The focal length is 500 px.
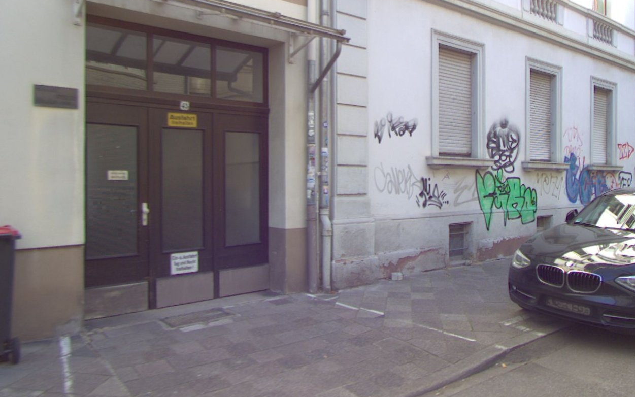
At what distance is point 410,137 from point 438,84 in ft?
3.37

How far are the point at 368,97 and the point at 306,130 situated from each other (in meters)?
1.11

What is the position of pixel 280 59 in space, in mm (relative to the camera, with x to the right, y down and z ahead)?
(-474, -1724, 6477)

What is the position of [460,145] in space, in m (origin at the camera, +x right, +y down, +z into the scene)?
(2.50, -0.88, 8.60)

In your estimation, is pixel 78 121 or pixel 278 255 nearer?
pixel 78 121

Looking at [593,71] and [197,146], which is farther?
[593,71]

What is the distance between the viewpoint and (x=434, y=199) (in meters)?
8.01

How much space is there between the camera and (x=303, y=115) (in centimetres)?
654

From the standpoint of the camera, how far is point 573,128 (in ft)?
34.9

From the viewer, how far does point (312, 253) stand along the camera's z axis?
649 cm

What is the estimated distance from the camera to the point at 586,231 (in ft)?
17.3

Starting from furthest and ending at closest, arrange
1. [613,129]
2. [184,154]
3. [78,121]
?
[613,129], [184,154], [78,121]

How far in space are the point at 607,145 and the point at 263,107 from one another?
31.4 ft

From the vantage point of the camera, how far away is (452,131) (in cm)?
847

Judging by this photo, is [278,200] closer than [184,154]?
No

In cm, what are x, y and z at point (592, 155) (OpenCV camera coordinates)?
(635, -96, 1115)

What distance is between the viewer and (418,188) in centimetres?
785

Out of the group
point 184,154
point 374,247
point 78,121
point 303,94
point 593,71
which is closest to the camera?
point 78,121

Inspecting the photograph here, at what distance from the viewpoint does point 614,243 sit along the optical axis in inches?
188

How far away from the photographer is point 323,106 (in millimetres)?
6573

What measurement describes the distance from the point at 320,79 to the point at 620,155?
370 inches

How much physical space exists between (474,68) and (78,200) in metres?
6.59

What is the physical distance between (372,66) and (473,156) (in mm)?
2430
